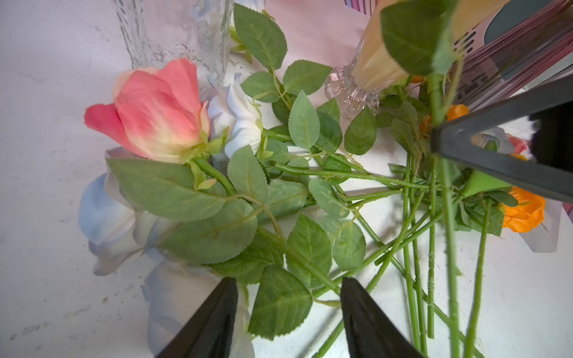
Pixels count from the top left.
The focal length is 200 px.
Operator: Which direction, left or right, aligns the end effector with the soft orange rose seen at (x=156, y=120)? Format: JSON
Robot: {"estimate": "left"}
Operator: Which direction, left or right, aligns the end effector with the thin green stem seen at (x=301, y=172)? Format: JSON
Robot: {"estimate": "right"}
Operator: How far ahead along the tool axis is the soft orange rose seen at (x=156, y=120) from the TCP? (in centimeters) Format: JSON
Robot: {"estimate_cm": 4.6}
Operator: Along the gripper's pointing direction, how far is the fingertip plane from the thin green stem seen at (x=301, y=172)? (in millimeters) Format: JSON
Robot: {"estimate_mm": 123}
